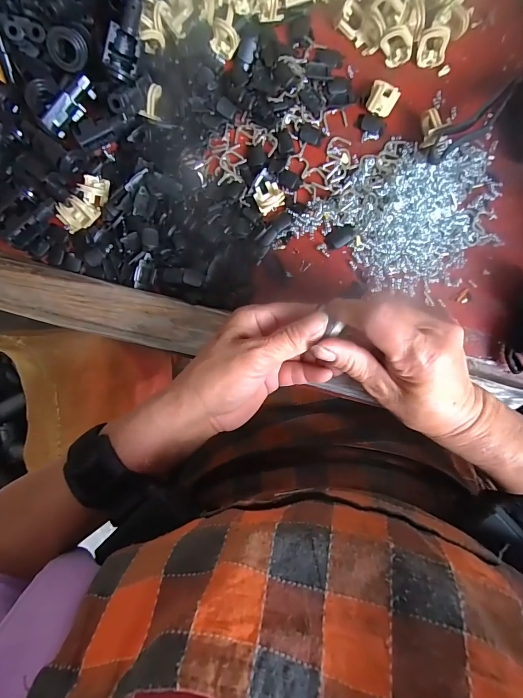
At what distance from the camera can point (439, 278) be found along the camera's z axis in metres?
0.29

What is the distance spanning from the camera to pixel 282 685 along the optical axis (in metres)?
0.12

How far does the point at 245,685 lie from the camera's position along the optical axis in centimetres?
11.6

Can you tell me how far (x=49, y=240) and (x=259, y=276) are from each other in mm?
194

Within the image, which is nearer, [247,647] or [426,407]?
[247,647]

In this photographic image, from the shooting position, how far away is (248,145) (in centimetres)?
30.8

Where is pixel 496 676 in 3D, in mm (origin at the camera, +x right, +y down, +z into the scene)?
(76, 105, 115)

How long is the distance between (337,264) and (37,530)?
0.28 metres

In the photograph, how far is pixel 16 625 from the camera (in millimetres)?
163

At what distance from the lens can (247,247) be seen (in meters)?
0.30

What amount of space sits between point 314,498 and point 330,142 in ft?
0.91

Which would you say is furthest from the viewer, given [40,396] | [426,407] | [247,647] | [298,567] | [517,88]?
[40,396]

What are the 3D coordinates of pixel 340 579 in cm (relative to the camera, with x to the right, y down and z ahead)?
(3.3, 9.5, 14.7)

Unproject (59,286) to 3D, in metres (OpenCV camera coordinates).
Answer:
(-0.173, -0.054, 0.305)

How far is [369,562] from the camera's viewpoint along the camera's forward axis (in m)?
0.15

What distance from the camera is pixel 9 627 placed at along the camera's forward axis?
161 mm

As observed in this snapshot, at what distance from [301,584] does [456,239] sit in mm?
271

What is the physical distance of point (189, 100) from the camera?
305mm

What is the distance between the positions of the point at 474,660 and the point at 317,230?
0.27 meters

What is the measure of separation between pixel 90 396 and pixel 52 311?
170 mm

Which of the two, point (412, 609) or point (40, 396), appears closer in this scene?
point (412, 609)

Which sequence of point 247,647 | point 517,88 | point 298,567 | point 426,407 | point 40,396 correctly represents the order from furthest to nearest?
point 40,396 → point 517,88 → point 426,407 → point 298,567 → point 247,647
